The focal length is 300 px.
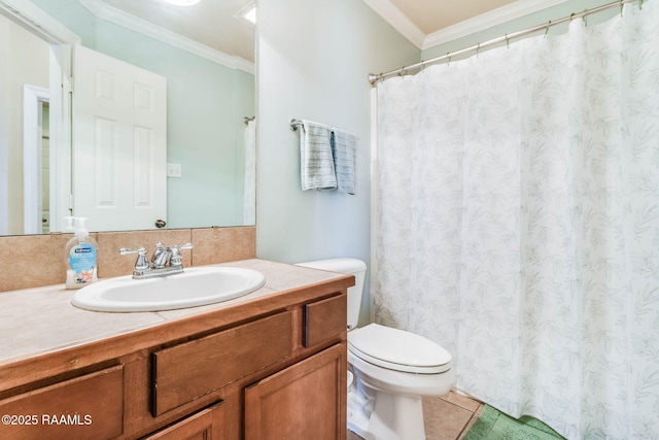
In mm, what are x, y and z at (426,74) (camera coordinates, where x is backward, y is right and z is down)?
(-1726, 560, -836)

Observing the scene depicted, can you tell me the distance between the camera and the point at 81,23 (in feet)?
3.04

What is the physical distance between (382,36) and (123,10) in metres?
1.53

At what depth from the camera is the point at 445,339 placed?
5.62ft

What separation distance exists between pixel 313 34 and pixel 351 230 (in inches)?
42.8

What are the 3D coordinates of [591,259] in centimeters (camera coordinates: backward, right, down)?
(-134, 117, 17)

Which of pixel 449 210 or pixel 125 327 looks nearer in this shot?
pixel 125 327

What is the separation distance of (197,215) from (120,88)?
19.3 inches

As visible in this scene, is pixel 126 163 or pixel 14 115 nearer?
pixel 14 115

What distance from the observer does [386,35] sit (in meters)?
2.03

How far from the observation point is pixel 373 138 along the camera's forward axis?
195 centimetres

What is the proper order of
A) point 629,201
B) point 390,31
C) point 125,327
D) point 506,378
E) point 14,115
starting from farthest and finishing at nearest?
point 390,31
point 506,378
point 629,201
point 14,115
point 125,327

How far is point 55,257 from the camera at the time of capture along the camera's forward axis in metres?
0.87

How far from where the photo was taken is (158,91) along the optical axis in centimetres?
108

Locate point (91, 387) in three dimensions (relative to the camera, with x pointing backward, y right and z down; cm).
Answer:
(-48, -38, 27)

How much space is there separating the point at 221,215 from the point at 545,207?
1.49 m

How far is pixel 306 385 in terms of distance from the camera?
83 centimetres

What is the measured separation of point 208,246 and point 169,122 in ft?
1.60

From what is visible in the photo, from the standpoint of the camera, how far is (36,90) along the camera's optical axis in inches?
33.3

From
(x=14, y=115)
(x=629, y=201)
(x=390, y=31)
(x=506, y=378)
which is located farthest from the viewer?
(x=390, y=31)

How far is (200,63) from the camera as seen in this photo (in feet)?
3.96

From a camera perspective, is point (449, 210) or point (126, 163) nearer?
point (126, 163)

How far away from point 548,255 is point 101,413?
1.70 m
